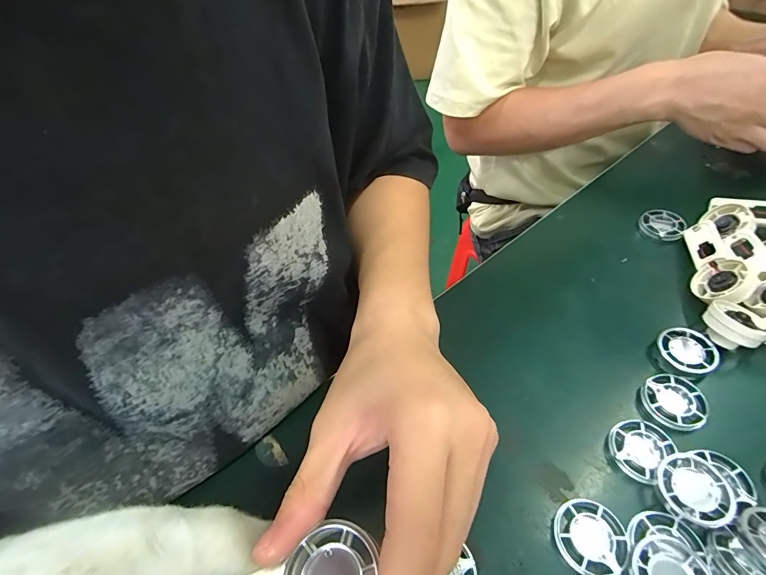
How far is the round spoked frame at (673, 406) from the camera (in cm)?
27.9
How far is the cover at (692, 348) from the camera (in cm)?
30.1
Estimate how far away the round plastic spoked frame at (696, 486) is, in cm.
23.7
